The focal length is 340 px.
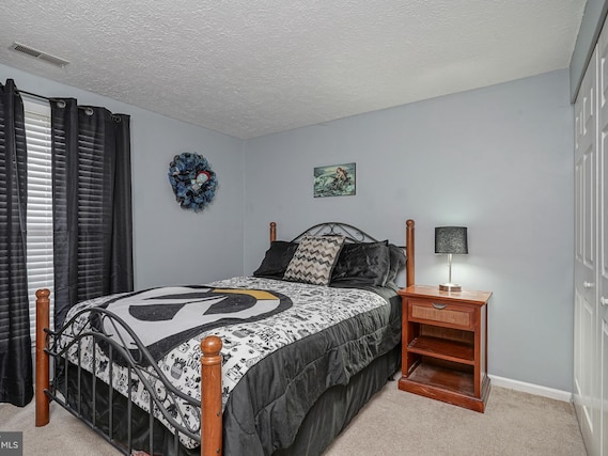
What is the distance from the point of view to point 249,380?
4.49 feet

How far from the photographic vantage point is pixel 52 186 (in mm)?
2625

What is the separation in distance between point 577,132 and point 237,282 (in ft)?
9.22

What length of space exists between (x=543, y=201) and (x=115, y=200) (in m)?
3.51

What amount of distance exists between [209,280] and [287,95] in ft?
7.38

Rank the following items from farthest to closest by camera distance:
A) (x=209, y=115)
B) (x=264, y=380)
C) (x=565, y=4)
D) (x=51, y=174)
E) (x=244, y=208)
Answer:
(x=244, y=208) > (x=209, y=115) > (x=51, y=174) > (x=565, y=4) > (x=264, y=380)

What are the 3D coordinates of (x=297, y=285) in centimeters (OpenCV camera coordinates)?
(-6, 50, 298)

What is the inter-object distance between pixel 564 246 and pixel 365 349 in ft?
5.55

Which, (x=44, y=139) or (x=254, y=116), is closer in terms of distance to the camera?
(x=44, y=139)

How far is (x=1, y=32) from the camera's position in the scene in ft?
6.59

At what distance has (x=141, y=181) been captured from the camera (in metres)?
3.31

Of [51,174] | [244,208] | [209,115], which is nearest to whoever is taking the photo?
[51,174]

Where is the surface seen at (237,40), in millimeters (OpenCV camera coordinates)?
(-420, -1182, 2143)

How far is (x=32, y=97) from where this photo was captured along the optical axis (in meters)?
2.55

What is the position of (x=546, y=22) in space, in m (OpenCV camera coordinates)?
(1.40, -1.19, 2.04)

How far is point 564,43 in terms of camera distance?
7.45 feet

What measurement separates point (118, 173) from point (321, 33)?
6.93 ft

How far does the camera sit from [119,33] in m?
2.05

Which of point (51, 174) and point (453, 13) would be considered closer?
point (453, 13)

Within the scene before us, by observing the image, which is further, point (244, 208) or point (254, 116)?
point (244, 208)

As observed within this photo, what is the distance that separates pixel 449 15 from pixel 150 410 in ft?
8.24

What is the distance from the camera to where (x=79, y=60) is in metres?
2.35

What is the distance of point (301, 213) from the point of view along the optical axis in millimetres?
3981
